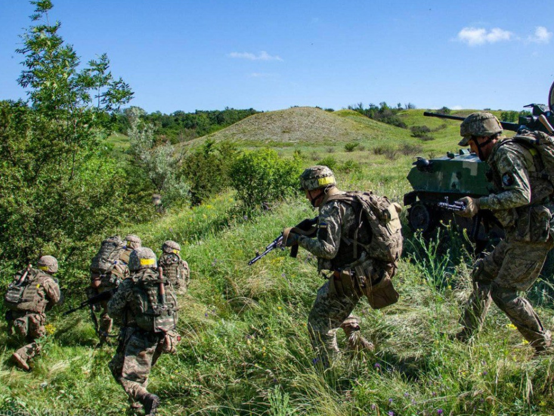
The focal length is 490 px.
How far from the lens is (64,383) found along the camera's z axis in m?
5.05

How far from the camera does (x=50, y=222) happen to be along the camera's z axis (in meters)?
7.17

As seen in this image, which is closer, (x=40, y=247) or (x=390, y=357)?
(x=390, y=357)

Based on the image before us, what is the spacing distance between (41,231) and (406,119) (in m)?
52.0

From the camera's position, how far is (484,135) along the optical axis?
11.9ft

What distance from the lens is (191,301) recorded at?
639 centimetres

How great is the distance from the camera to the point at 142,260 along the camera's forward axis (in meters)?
4.22

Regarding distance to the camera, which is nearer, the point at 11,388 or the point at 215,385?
the point at 215,385

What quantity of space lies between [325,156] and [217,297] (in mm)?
21982

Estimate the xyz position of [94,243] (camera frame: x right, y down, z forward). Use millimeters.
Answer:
(-2707, 523, 7474)

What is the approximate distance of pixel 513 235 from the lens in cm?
347

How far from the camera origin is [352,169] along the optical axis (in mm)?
17406

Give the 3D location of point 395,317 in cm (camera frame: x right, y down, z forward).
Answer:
(106, 98, 438)

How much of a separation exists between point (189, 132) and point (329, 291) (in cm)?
4300

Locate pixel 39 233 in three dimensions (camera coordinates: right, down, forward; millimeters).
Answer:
(-3323, 359, 7091)

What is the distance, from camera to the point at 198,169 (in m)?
20.2

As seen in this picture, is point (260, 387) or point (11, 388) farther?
point (11, 388)

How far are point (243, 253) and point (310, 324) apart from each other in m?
4.10

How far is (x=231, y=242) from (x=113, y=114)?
12.1 feet

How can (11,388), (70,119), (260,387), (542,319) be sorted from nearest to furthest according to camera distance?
(260,387) < (542,319) < (11,388) < (70,119)

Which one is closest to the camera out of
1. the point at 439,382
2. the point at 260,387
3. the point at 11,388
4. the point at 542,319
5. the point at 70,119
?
the point at 439,382

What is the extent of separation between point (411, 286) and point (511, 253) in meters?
1.67

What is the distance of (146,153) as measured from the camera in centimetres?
2073
